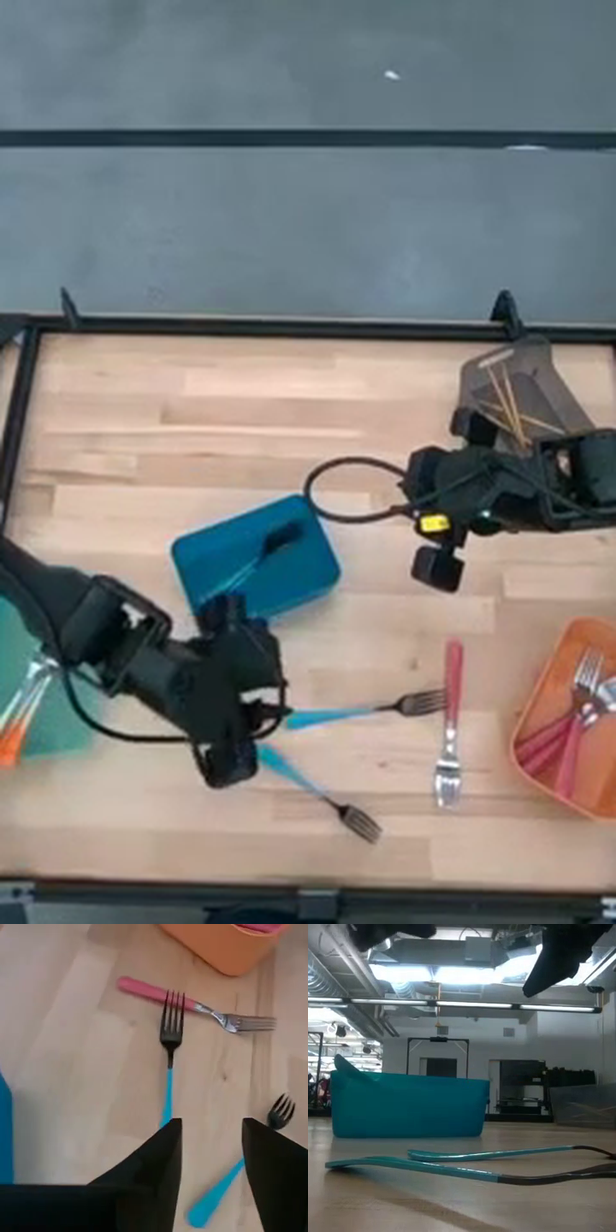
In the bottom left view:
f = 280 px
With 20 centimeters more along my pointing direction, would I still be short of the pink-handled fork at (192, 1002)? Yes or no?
Yes.
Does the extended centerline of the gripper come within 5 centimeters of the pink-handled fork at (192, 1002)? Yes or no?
Yes.
